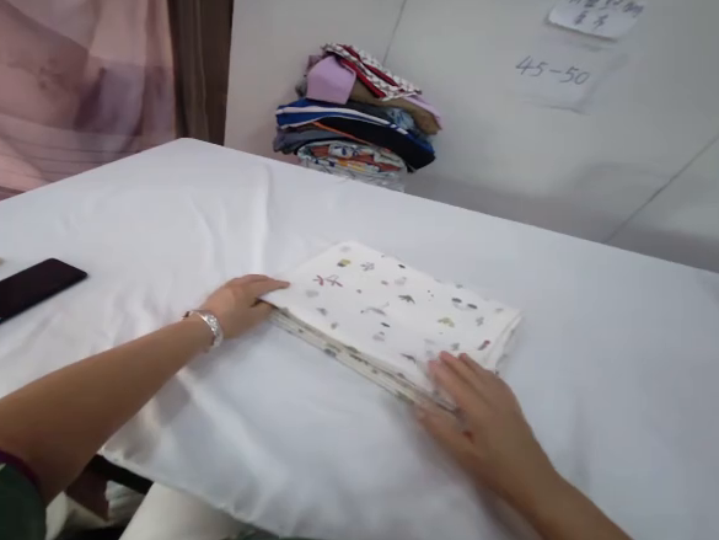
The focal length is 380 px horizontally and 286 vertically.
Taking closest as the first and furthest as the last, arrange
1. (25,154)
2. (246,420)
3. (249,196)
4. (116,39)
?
1. (246,420)
2. (249,196)
3. (25,154)
4. (116,39)

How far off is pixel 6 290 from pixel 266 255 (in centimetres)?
34.4

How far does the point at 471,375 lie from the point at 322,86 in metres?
0.973

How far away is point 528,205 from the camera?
1450 mm

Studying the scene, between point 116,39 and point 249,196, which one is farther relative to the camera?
point 116,39

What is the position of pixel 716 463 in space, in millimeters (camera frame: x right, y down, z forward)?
(397, 284, 521)

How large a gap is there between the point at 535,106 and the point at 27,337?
1.399 meters

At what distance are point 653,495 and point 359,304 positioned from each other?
38.3 cm

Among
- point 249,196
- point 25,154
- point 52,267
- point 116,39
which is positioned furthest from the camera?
point 116,39

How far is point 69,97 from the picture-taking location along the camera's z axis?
3.187 feet

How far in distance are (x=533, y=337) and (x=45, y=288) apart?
2.146 ft

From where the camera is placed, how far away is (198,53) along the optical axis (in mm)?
1375

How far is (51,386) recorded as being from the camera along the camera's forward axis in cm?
23.8

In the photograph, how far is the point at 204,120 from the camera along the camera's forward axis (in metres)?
1.582

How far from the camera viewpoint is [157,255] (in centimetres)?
53.9

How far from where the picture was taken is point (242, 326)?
0.439m

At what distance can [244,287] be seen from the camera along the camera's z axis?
449 millimetres

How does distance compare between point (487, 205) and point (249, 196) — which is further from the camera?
point (487, 205)

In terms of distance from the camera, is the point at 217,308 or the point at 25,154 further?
the point at 25,154

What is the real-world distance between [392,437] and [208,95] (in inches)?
69.63

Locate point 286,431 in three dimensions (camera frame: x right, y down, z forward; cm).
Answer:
(-7.3, 20.5, 38.3)

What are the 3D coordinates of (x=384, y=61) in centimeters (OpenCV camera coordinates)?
(7.4, -81.1, 106.7)

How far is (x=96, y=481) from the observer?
0.831 meters
